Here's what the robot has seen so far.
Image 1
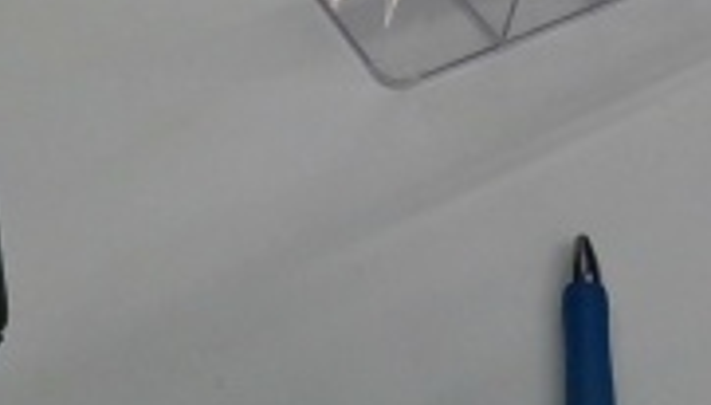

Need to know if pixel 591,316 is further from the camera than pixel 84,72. no
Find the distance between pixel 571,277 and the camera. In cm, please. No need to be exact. 23
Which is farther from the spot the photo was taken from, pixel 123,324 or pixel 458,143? pixel 458,143
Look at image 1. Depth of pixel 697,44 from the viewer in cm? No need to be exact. 28
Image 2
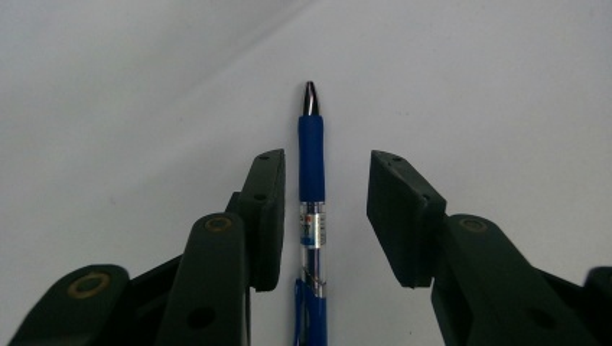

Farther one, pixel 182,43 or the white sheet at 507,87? white sheet at 507,87
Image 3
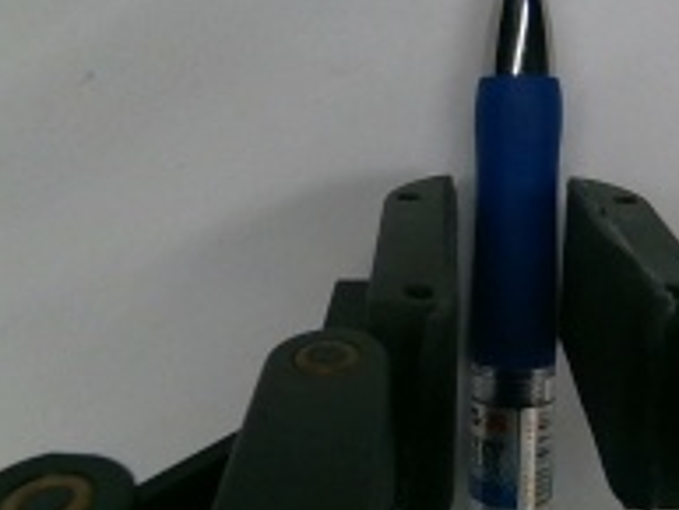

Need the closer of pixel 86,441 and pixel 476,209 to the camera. pixel 476,209
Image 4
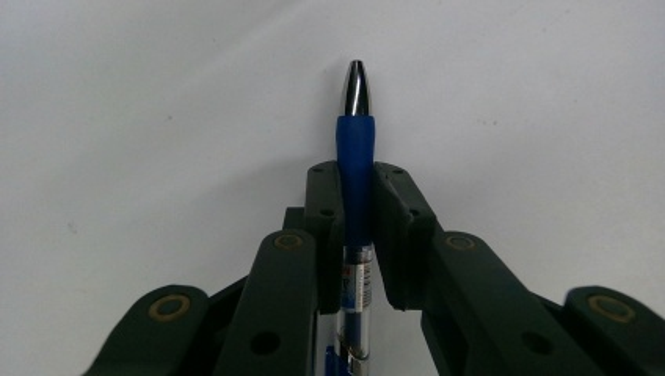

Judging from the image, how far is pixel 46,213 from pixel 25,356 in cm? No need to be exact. 5
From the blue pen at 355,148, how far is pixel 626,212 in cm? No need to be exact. 11
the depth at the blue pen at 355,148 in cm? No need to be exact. 9
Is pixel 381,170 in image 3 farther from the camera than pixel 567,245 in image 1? no
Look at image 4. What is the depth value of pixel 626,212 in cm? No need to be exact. 12
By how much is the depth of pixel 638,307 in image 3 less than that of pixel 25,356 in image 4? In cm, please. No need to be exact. 3
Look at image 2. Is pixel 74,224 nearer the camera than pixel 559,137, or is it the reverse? pixel 74,224
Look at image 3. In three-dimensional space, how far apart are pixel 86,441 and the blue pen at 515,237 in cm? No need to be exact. 7
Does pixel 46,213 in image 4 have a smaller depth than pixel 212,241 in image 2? no
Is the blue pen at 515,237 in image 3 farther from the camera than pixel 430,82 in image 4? no
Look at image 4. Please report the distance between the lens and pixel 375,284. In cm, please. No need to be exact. 11
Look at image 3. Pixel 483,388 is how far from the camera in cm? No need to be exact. 9
